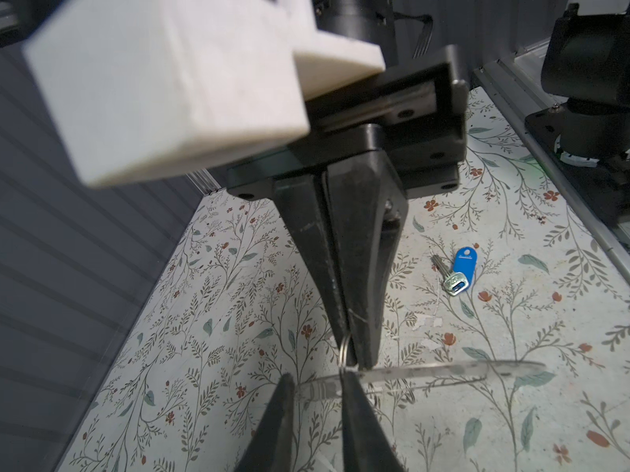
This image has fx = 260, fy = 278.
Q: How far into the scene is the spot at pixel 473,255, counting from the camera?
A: The spot at pixel 473,255 sits about 0.290 meters away.
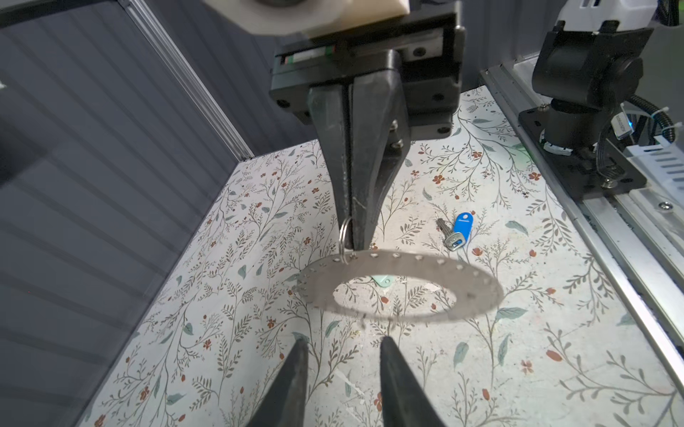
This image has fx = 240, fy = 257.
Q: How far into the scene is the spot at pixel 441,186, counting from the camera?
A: The spot at pixel 441,186 sits about 0.397 meters away.
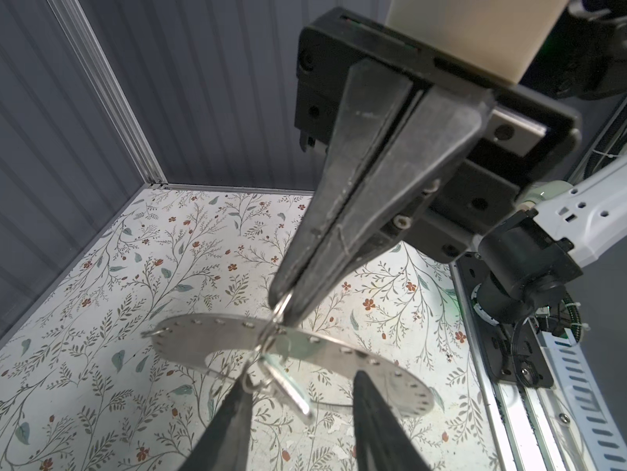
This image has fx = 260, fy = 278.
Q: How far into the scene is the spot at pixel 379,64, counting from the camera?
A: The spot at pixel 379,64 sits about 0.090 meters away.
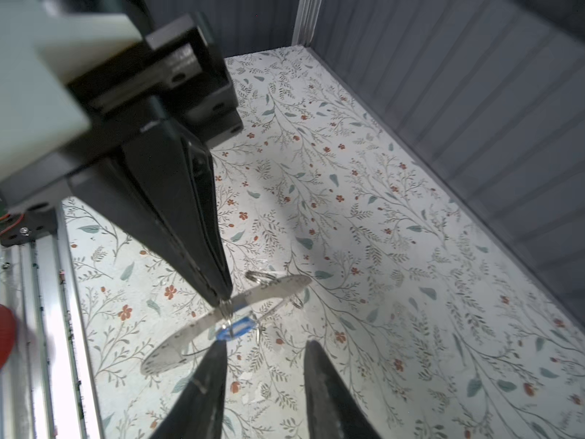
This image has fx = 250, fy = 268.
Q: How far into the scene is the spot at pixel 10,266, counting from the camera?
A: The spot at pixel 10,266 sits about 0.318 meters away.
